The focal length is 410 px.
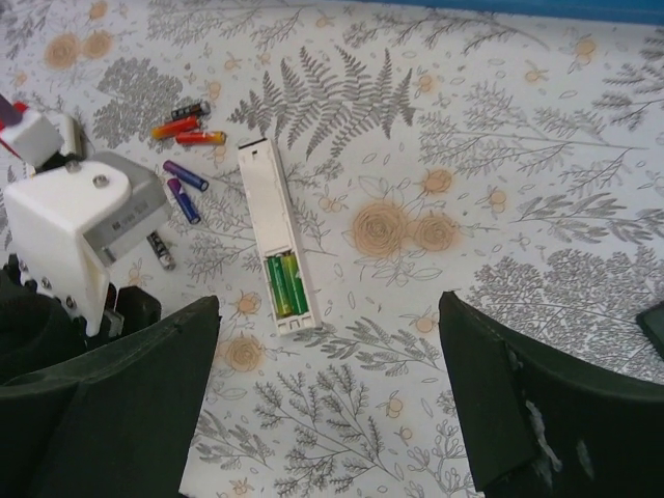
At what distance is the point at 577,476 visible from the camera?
2.66 inches

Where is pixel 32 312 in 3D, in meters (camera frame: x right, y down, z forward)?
(-0.132, 0.026, 0.178)

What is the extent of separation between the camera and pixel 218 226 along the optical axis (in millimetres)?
336

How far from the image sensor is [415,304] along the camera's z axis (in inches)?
11.61

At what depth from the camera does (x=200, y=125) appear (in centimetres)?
35.4

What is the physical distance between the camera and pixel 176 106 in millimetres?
363

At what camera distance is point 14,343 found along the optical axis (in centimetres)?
16.9

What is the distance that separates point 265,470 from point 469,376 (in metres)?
0.237

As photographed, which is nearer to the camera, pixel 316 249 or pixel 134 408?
pixel 134 408

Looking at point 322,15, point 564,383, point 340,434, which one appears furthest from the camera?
point 322,15

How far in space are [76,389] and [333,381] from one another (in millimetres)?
245

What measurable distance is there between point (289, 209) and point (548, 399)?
256 mm

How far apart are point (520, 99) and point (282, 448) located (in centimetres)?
31.4

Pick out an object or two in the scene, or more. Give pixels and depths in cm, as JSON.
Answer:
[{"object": "white remote control", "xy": [268, 218], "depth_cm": 30.3}]

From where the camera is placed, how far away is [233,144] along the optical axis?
0.345 meters

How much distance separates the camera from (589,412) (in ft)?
0.206

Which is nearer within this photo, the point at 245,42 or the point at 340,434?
the point at 340,434

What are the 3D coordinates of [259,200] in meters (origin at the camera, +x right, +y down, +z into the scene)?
(-0.054, -0.040, 0.307)
